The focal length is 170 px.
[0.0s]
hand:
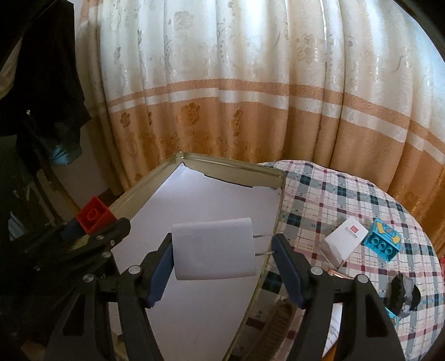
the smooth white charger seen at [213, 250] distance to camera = 99mm
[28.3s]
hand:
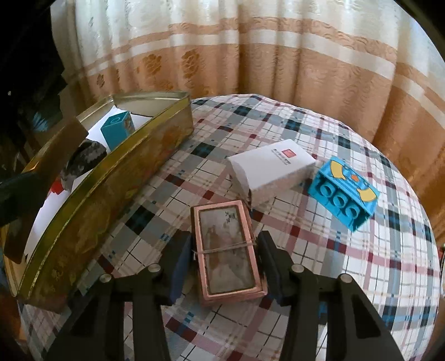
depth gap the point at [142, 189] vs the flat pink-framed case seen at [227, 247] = 55mm
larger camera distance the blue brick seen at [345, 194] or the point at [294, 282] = the blue brick seen at [345, 194]
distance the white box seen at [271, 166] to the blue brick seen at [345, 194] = 71mm
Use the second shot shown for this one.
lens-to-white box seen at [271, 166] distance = 141mm
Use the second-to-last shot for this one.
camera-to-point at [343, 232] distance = 185mm
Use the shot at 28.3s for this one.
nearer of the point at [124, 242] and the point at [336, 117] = the point at [124, 242]
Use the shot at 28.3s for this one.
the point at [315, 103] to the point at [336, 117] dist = 52mm
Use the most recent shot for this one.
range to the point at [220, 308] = 96mm
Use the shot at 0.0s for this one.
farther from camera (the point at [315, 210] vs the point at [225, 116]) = the point at [225, 116]
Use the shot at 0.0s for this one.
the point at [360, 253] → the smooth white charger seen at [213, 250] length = 228mm
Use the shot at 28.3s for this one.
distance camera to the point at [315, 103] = 271mm
